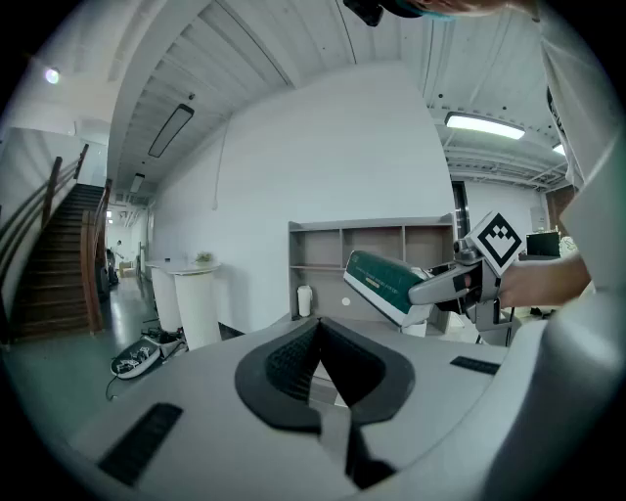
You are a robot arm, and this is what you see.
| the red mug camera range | No red mug in this image. |
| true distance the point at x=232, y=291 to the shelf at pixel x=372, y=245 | 49 in. |
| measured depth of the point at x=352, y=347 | 3 in. |
